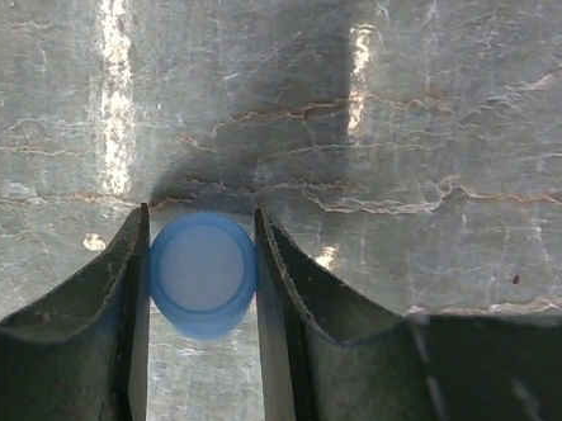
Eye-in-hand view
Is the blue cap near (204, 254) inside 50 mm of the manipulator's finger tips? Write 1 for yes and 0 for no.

1

